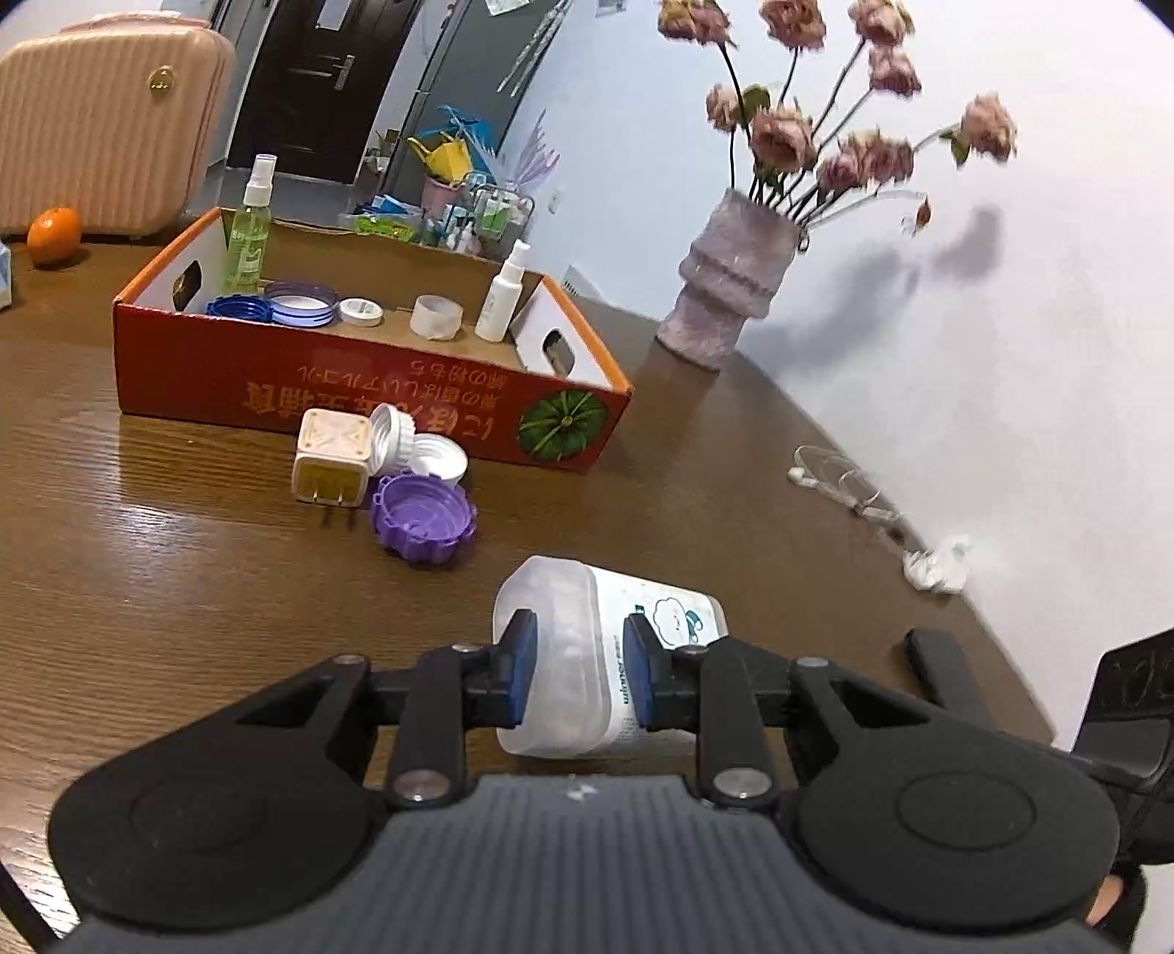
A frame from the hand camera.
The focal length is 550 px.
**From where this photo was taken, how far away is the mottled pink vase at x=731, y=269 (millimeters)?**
Approx. 635 mm

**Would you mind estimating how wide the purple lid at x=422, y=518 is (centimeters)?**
Approx. 5.2 cm

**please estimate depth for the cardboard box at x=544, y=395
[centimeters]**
Approx. 33.0 cm

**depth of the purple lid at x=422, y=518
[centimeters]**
Approx. 26.7 cm

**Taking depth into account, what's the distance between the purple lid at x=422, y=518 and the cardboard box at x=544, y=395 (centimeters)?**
Approx. 11.1 cm

